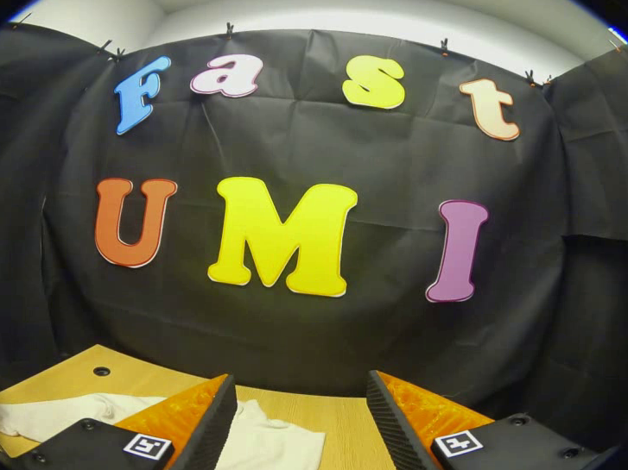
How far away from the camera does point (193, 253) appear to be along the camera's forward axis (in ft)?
2.30

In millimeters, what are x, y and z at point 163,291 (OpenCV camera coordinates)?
(-432, 180, 694)

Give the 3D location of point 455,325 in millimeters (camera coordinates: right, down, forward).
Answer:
(414, 288, 683)

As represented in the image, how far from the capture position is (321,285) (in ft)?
2.28

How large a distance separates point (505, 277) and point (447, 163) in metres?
0.42

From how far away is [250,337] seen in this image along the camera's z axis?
0.70 m

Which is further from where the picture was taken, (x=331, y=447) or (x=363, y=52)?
(x=363, y=52)

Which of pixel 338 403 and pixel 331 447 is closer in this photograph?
pixel 331 447

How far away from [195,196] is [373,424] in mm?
854

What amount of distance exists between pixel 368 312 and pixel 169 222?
0.61 meters

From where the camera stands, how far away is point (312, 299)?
696mm

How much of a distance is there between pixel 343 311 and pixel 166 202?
60.1cm

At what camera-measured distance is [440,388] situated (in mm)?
681

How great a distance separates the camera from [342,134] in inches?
28.62

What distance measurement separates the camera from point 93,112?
0.70m

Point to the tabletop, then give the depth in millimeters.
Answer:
(345, 454), 423 millimeters

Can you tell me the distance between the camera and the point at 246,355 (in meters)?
0.70
